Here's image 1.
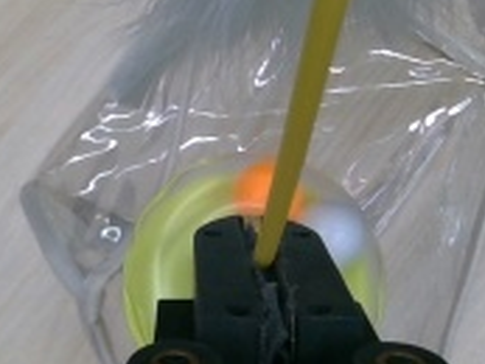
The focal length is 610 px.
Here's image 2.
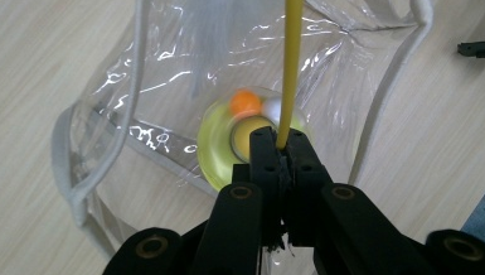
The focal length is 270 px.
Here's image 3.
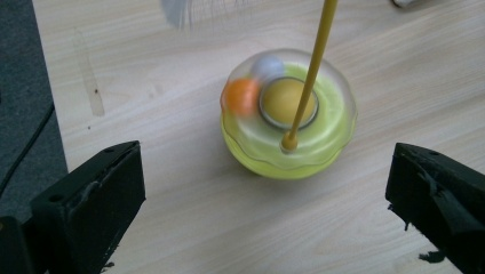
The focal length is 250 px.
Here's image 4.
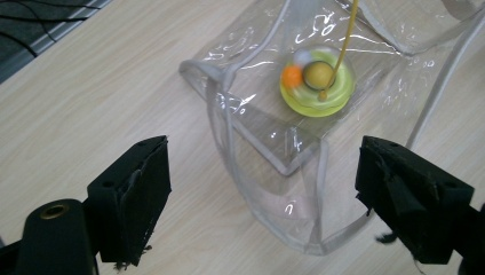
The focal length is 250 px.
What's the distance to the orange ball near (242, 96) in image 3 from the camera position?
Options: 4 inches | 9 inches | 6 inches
6 inches
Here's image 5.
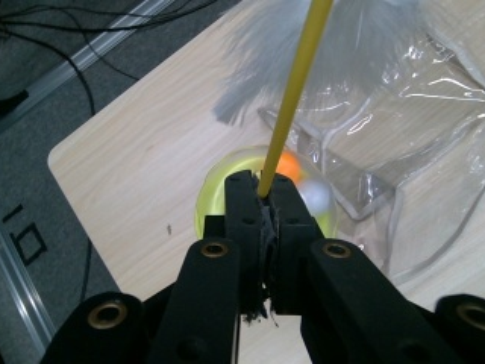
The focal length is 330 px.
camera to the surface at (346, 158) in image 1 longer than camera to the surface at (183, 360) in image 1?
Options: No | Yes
Yes
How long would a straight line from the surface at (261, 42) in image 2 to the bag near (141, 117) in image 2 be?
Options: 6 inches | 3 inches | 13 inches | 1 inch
6 inches
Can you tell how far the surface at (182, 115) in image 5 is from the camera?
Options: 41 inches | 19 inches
19 inches
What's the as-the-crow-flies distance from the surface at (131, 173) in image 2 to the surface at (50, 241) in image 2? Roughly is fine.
4 inches.
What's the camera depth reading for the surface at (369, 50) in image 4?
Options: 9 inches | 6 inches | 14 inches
14 inches
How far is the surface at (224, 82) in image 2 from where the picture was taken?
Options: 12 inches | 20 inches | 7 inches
12 inches
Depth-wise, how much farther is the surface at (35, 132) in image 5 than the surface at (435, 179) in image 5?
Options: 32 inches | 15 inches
32 inches
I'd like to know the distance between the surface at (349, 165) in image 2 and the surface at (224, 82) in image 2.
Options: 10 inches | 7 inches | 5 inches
7 inches
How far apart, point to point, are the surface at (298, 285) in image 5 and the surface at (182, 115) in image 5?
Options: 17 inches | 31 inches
17 inches
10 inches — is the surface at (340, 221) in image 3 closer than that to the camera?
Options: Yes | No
Yes
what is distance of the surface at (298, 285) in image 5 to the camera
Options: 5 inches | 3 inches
3 inches
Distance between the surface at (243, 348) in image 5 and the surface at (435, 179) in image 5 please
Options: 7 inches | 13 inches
13 inches
